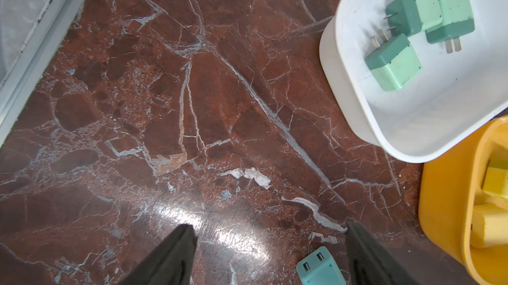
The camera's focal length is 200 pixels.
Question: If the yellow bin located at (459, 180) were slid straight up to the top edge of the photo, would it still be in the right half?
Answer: yes

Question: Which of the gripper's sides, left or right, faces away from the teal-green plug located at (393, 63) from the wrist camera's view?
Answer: left

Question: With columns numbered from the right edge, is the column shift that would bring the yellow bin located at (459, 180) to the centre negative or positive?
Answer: positive

